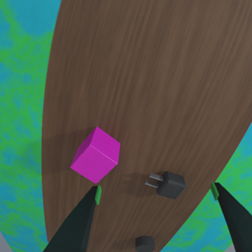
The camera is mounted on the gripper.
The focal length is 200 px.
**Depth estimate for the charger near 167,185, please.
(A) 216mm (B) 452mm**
A

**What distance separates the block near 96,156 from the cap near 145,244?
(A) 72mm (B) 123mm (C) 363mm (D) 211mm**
D

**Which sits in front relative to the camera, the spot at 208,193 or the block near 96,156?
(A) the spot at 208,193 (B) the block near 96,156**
B

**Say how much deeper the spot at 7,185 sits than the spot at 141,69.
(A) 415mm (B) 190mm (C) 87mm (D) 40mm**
C

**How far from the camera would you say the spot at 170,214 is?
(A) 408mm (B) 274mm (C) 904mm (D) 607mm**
B

